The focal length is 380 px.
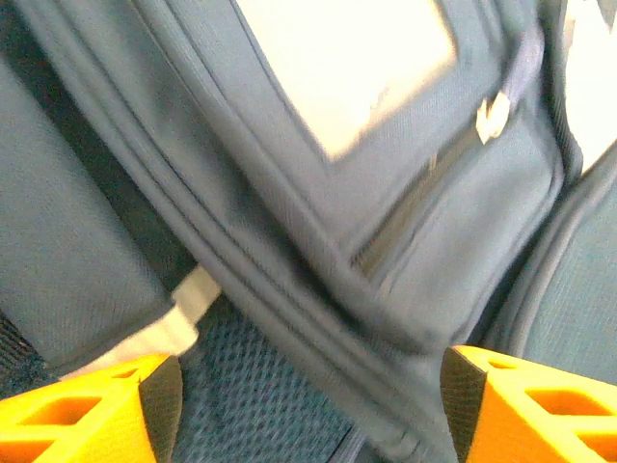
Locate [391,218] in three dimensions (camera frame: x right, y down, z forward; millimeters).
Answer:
(33, -5, 145)

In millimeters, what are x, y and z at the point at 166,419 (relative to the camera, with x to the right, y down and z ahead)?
(-32, 43, 86)

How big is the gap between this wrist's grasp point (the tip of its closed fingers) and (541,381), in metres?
0.049

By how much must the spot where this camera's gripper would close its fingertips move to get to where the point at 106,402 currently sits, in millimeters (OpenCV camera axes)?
(-38, -4, -25)

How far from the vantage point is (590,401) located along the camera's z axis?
6.5 centimetres

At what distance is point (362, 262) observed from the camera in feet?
0.450

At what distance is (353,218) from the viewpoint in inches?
5.45

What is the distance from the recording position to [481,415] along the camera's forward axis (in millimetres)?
74

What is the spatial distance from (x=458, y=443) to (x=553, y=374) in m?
0.027

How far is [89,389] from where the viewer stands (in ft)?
0.237

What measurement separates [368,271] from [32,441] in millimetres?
103

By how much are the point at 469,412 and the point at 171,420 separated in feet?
0.222

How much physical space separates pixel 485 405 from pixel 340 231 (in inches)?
2.95

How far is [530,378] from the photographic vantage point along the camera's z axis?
7.2 cm

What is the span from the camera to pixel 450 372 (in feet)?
0.290

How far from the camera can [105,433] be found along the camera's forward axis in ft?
0.204

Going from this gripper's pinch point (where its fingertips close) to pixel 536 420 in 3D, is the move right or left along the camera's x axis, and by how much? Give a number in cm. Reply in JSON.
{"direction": "right", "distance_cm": 3.4}

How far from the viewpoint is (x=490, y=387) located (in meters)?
0.070

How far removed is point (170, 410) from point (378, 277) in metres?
0.079

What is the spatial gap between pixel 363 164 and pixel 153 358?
0.097m

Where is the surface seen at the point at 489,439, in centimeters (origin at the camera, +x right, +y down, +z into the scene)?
(3.5, 3.9, 7.1)
